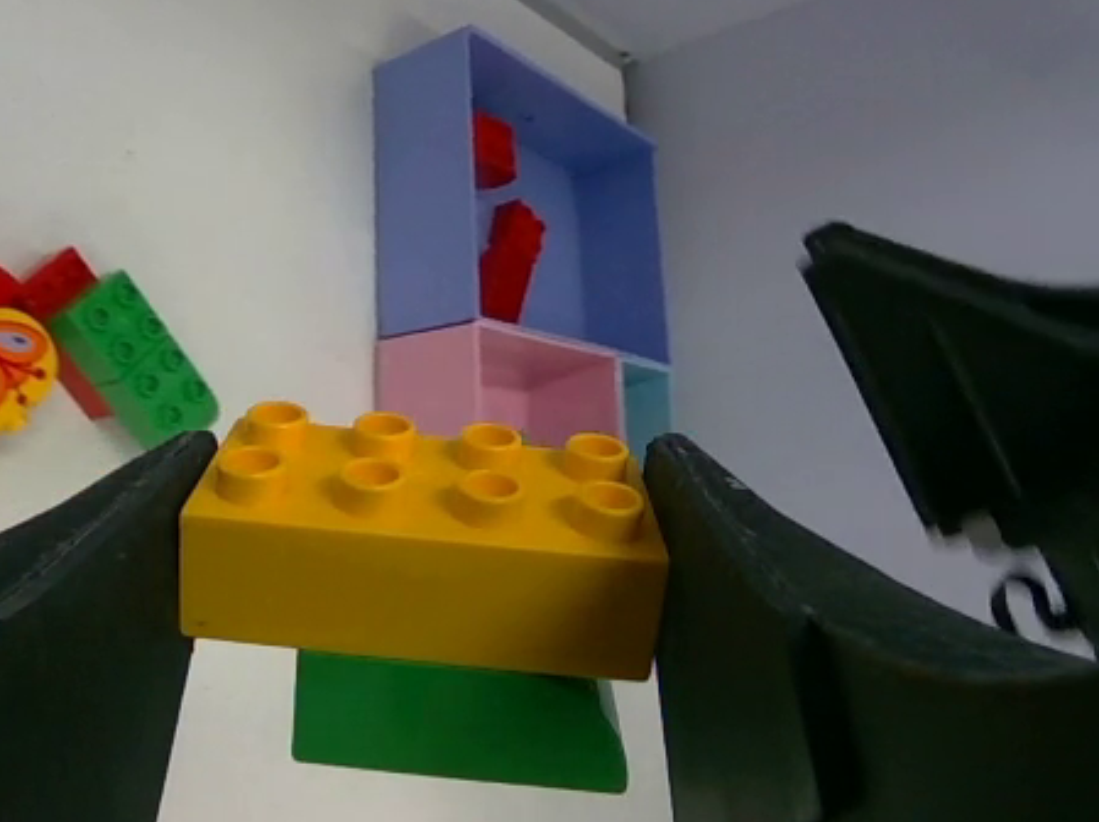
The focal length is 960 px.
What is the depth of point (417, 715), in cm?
12.7
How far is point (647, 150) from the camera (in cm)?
68.8
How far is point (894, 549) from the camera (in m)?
0.703
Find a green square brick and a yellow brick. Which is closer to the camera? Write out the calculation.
Green square brick: pixel (111, 326), depth: about 36.0 cm
Yellow brick: pixel (378, 539), depth: about 11.8 cm
Comparison: 11.8 < 36.0
Closer to the camera: yellow brick
